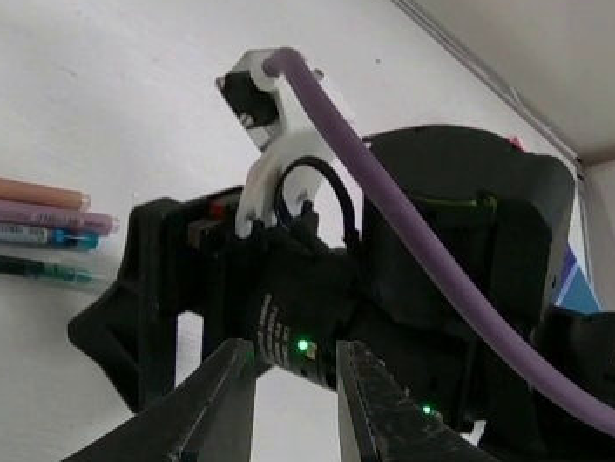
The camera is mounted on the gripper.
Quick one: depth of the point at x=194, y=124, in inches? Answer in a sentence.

From the viewpoint of this photo, the point at x=194, y=124 is 18.5in away.

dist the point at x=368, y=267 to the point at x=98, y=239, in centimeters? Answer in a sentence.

The actual distance between the point at x=368, y=267 and the point at x=98, y=239 is close to 20.3cm.

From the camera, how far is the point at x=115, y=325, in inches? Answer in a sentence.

From the lens, the point at x=115, y=325 is about 12.5in away.

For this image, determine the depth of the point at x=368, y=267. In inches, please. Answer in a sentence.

The camera is separated from the point at x=368, y=267 by 9.4in.

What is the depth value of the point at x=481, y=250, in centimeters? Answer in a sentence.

The camera is separated from the point at x=481, y=250 by 21.7cm.

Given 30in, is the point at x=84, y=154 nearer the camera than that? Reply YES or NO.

YES

